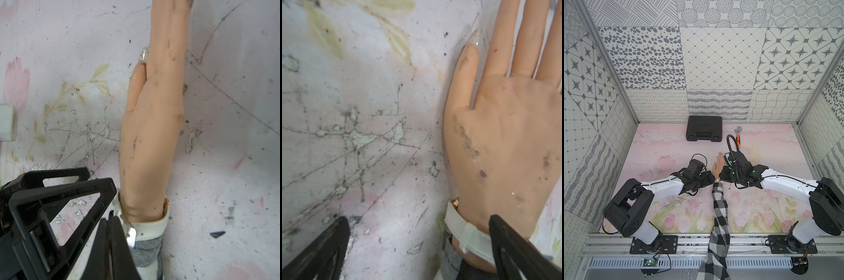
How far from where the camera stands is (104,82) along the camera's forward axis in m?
0.20

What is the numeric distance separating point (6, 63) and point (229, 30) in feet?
1.35

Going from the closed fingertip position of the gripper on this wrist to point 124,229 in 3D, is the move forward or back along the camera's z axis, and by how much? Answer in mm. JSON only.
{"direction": "forward", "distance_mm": 42}

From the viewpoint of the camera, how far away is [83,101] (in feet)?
0.71

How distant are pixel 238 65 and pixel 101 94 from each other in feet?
0.47

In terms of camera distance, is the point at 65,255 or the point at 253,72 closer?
the point at 65,255

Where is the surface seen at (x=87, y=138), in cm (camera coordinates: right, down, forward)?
(-7.7, -0.2, 21.6)

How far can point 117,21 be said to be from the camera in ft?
0.62

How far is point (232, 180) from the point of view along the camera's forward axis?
155 millimetres

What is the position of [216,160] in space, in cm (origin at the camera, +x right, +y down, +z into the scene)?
(6.5, 1.7, 15.8)

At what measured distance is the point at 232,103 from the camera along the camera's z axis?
151mm

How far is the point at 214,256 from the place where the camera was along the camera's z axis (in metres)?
0.16

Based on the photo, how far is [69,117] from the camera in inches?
9.00

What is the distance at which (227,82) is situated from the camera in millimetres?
152

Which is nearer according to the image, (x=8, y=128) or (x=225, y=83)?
(x=8, y=128)

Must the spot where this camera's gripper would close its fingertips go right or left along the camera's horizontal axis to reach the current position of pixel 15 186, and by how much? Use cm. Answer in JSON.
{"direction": "left", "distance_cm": 9.9}

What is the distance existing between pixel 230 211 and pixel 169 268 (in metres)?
0.09

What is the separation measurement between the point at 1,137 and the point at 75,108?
11.7 centimetres

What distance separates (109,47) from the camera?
0.19 m

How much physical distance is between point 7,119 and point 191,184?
0.18m

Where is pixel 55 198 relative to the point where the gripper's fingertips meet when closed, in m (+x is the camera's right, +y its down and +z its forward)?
(-0.042, -0.009, 0.011)

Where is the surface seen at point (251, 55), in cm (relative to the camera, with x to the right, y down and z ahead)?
(8.5, -6.2, 14.5)

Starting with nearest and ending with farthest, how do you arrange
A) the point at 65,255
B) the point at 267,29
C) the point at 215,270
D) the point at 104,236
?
the point at 104,236 < the point at 65,255 < the point at 267,29 < the point at 215,270

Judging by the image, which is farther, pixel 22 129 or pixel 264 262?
pixel 22 129

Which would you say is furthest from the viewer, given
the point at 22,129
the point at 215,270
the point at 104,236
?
the point at 22,129

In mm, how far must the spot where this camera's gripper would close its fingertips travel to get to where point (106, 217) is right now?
103

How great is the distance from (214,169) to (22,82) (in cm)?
35.5
